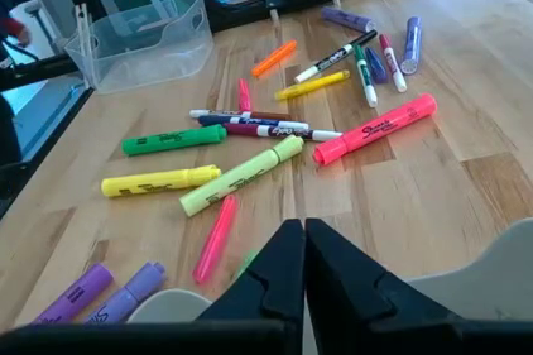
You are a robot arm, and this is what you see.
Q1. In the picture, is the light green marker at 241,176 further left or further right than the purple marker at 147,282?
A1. Right

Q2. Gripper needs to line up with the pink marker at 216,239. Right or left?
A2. Left

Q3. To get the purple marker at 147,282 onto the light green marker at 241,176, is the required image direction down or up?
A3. Up

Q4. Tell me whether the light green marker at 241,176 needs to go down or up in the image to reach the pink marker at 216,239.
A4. Down

